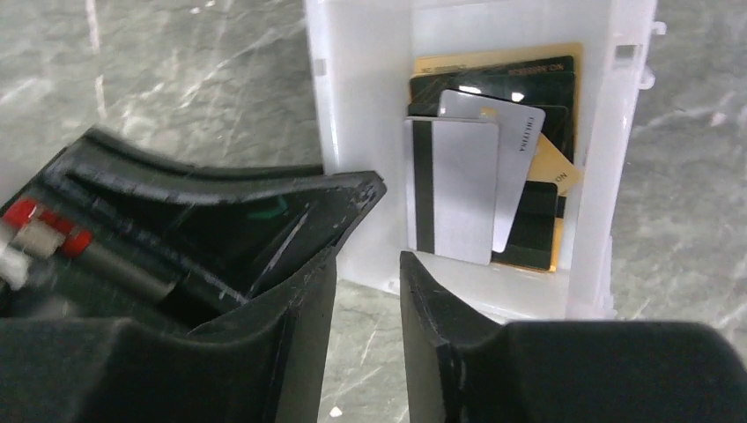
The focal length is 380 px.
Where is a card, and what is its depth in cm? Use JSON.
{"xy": [449, 144], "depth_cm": 20.6}
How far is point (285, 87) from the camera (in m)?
0.248
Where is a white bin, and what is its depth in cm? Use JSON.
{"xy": [369, 34], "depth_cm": 18.1}
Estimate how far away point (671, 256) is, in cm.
25.8
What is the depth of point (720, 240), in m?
0.253
